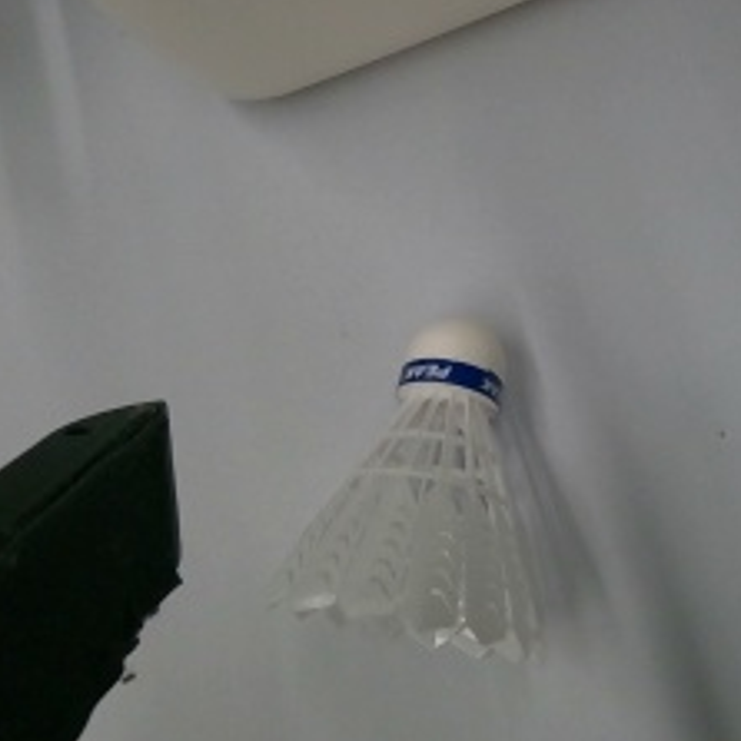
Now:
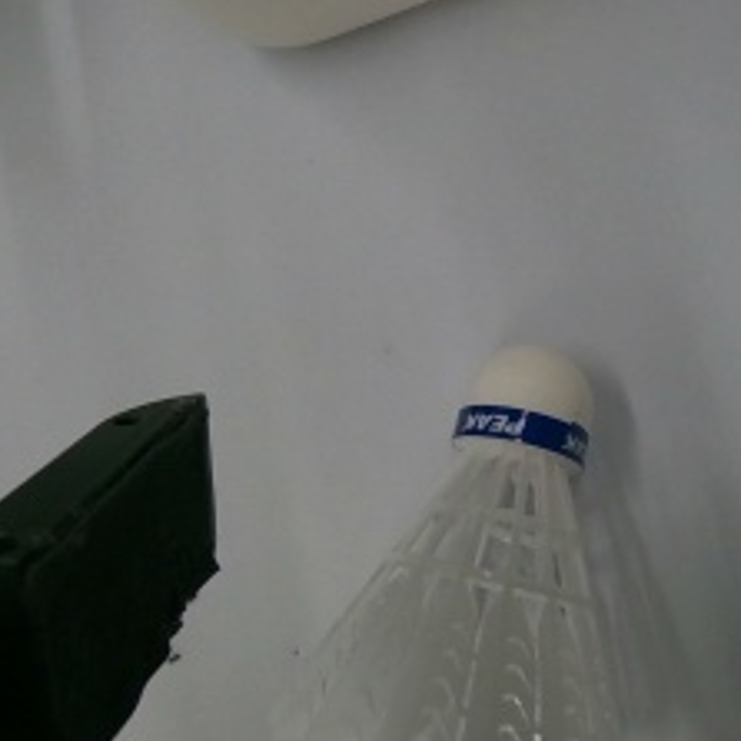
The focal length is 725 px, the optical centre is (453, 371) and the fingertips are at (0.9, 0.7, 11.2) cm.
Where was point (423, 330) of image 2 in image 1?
[370, 315]
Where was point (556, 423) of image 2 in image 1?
[475, 370]
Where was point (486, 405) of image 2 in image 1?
[421, 359]
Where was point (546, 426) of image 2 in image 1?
[467, 372]
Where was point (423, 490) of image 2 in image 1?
[370, 436]
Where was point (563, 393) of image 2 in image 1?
[480, 349]
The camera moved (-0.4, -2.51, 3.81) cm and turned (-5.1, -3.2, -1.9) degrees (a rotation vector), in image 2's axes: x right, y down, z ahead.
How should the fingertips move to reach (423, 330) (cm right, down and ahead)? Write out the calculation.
In image 1: (370, 315)
Lens distortion: small
With the camera's turn undone = (370, 315) rotated by (5.1, 3.2, 1.9) degrees = (413, 248)
Shift in y = 248 - 330 = -82 px
Pixels from centre = 248 - 371 = -123 px
Depth = (focal length * move down - pixels from centre * move ahead) / shift = (725 * (-2.51) - (-123) * 3.81) / (-82) = (-1819.75 - (-468.63)) / (-82) = -1351.12 / (-82) = 16.5 cm
Right of the camera = (x - centre x) * depth / focal length = (423 - 453) * 16.5 / 725 = -0.7 cm
Down from the camera = (y - centre y) * depth / focal length = (330 - 371) * 16.5 / 725 = -0.9 cm
From the fingertips = (right, down, depth) - fingertips = (-0.7, -0.9, 16.5) - (0.9, 0.7, 11.2) = (-1.6, -1.6, 5.3) cm
Between the fingers? no
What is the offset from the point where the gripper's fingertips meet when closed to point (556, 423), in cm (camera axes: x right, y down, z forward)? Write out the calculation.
In image 1: (475, 370)
Lens distortion: small
With the camera's turn undone = (475, 370) rotated by (5.1, 3.2, 1.9) degrees = (517, 307)
Shift in y = 307 - 423 = -116 px
Pixels from centre = 307 - 371 = -64 px
Depth = (focal length * move down - pixels from centre * move ahead) / shift = (725 * (-2.51) - (-64) * 3.81) / (-116) = (-1819.75 - (-243.84)) / (-116) = -1575.91 / (-116) = 13.6 cm
Right of the camera = (x - centre x) * depth / focal length = (556 - 453) * 13.6 / 725 = 1.9 cm
Down from the camera = (y - centre y) * depth / focal length = (423 - 371) * 13.6 / 725 = 1.0 cm
From the fingertips = (right, down, depth) - fingertips = (1.9, 1.0, 13.6) - (0.9, 0.7, 11.2) = (1.0, 0.3, 2.4) cm
Between the fingers? no
